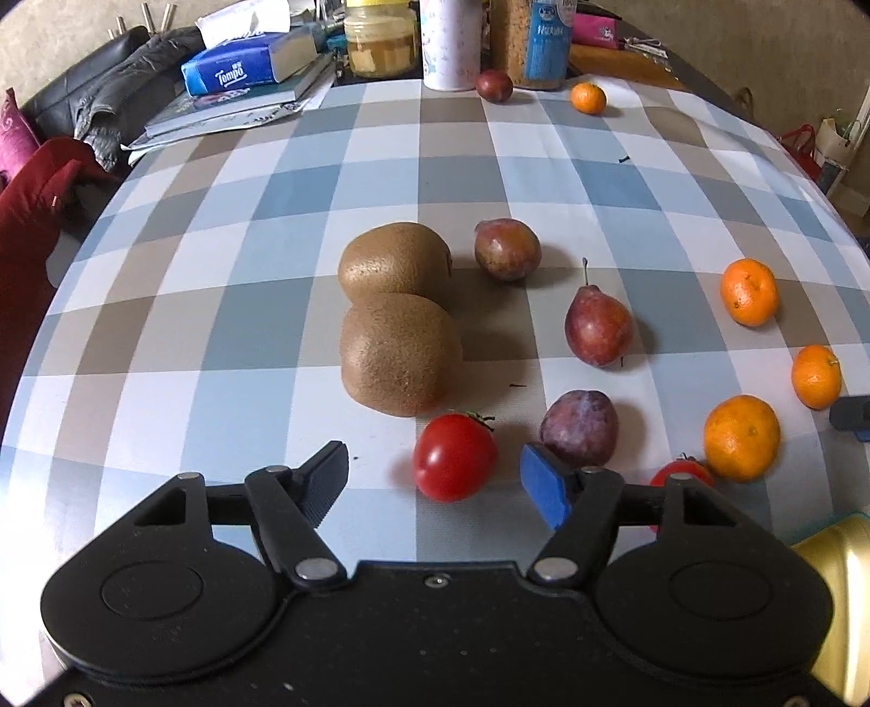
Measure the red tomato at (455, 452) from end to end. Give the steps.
Actual size ≈ 3.6 cm
Edge pixels: (455, 413), (455, 501)
Size in pixels = 501 - 413 = 88 px
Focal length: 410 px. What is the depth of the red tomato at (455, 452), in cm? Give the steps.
Distance = focal length * actual size / size in pixels = 410 * 3.6 / 88 = 16.8 cm
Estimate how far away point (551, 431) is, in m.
0.163
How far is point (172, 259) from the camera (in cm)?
26.0
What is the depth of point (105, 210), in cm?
31.6
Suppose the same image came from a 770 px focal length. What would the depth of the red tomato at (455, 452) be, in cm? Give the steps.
Distance = focal length * actual size / size in pixels = 770 * 3.6 / 88 = 31.5 cm
